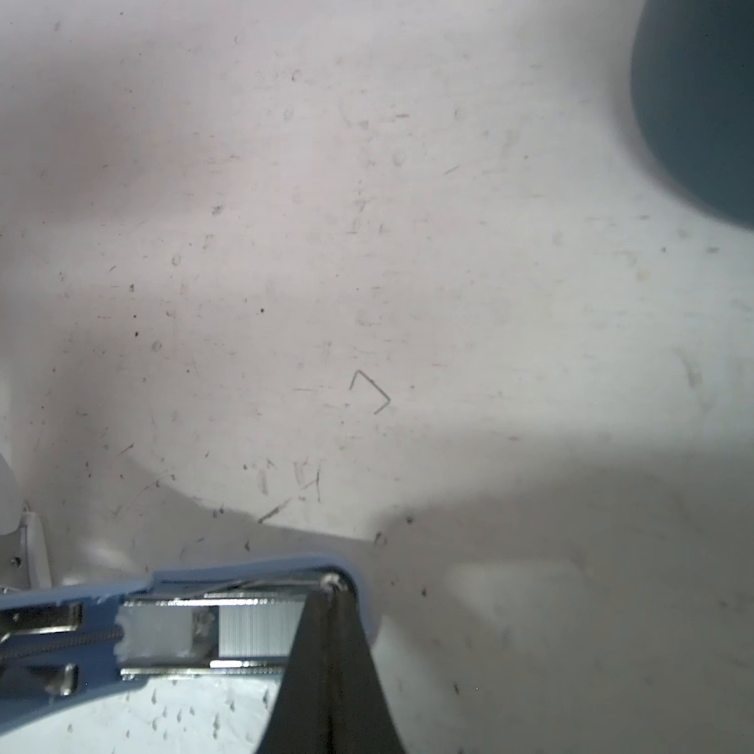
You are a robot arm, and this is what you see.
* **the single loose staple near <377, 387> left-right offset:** 1.4 cm right
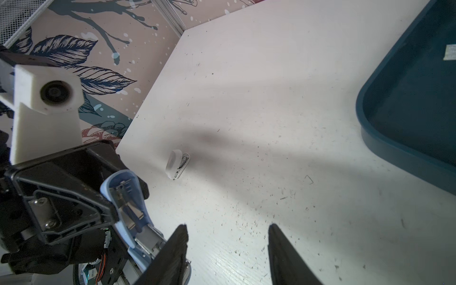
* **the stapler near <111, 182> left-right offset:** 9.1 cm left
